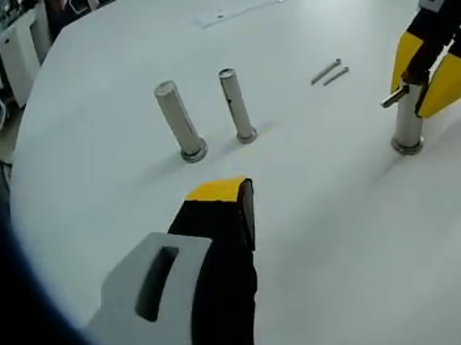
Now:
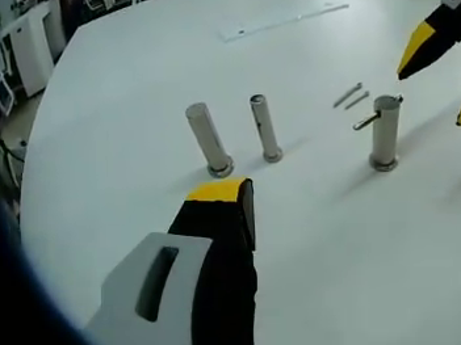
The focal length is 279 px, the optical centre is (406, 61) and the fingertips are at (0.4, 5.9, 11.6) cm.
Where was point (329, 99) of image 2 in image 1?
[307, 75]
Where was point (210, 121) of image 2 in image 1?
[180, 102]
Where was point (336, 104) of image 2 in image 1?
[314, 80]
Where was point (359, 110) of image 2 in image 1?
[338, 87]
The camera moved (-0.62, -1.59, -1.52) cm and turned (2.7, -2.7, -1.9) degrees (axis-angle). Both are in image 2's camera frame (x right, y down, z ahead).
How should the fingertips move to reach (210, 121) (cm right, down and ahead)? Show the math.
Same point in image 1: (180, 102)
Lens distortion: too large to triangulate
Estimated depth ≈ 17.2 cm
Right of the camera ≈ -15.2 cm
Down from the camera ≈ 4.6 cm
Offset = (right, down, depth) - fingertips = (-15.2, 4.6, 17.2) - (0.4, 5.9, 11.6) = (-15.6, -1.3, 5.6) cm
Between the fingers? no
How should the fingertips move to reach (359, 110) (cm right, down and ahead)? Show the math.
Same point in image 1: (338, 87)
Lens distortion: too large to triangulate
Estimated depth ≈ 29.2 cm
Right of the camera ≈ -5.1 cm
Down from the camera ≈ 5.3 cm
Offset = (right, down, depth) - fingertips = (-5.1, 5.3, 29.2) - (0.4, 5.9, 11.6) = (-5.5, -0.6, 17.6) cm
Between the fingers? no
